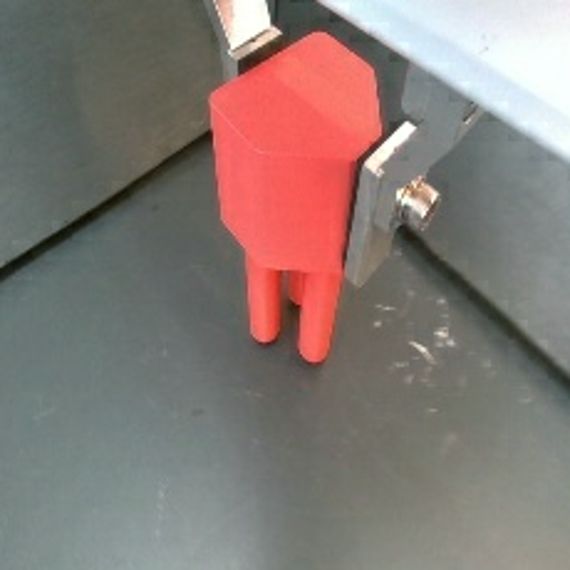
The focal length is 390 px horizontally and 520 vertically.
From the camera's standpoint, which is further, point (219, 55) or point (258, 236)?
point (219, 55)

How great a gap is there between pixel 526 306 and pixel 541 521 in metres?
0.078

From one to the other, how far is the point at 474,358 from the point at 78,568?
20.0cm

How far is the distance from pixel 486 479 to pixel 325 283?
0.343 ft

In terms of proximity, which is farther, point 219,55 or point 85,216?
point 219,55

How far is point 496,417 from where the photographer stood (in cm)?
19.2

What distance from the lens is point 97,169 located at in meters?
0.233

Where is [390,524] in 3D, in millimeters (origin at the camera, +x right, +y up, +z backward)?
(46, -78, -168)

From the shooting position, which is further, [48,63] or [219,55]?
[219,55]

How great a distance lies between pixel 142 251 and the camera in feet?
0.752

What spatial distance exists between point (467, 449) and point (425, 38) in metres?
0.157

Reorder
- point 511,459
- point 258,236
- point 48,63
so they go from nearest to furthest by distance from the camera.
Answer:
1. point 258,236
2. point 511,459
3. point 48,63

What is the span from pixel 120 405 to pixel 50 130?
12.6 cm

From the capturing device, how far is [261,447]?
181 millimetres

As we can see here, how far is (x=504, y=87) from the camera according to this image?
6.7 centimetres

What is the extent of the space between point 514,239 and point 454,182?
3.9 centimetres

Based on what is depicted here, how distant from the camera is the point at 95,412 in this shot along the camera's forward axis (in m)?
0.184

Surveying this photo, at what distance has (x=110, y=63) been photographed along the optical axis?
0.757 feet

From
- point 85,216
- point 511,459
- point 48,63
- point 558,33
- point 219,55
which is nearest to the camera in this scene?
point 558,33

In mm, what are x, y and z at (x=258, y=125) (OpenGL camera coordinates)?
(-8, 37, -120)

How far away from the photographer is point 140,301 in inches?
8.40

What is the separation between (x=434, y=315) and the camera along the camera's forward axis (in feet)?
0.714

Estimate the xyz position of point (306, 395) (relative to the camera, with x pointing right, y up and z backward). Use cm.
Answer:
(1.0, -4.1, -19.3)
